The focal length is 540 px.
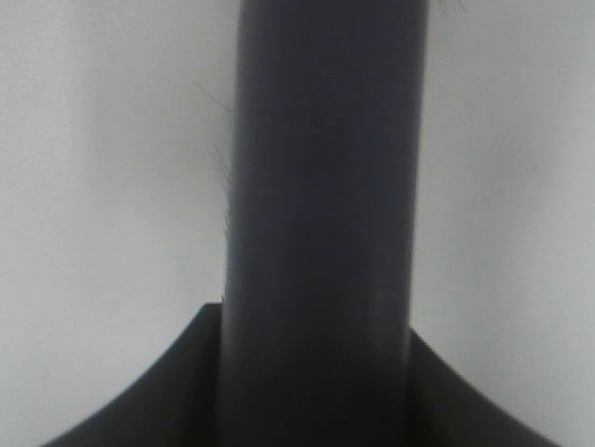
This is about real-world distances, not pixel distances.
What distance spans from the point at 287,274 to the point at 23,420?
175 mm

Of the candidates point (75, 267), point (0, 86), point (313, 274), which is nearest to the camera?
point (313, 274)

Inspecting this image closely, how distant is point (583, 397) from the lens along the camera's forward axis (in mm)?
266

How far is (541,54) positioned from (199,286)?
0.16m

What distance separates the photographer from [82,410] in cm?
21.6

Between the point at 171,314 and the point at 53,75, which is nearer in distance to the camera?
the point at 53,75

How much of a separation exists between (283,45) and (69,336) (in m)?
0.16

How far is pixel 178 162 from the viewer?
19.1 centimetres

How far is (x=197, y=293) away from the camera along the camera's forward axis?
209mm

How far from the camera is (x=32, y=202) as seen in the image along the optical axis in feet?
0.61

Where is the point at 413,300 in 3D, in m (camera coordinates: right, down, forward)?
(0.049, 0.032, 0.229)

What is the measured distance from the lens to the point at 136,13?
17.2cm

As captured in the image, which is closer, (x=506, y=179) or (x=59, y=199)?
(x=59, y=199)

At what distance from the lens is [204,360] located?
0.09 metres

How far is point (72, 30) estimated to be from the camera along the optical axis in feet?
0.56

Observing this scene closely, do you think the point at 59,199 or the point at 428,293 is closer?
the point at 59,199

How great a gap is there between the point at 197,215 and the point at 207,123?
3.4 cm

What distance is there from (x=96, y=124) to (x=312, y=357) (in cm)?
13.0

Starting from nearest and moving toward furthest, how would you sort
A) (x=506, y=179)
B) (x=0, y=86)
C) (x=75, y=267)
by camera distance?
(x=0, y=86) < (x=75, y=267) < (x=506, y=179)

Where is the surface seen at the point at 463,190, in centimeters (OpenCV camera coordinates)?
(6.6, -1.3, 21.7)

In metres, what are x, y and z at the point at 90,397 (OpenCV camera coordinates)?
(-0.081, 0.068, 0.214)

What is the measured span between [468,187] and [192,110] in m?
0.11

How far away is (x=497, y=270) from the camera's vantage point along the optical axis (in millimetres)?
232
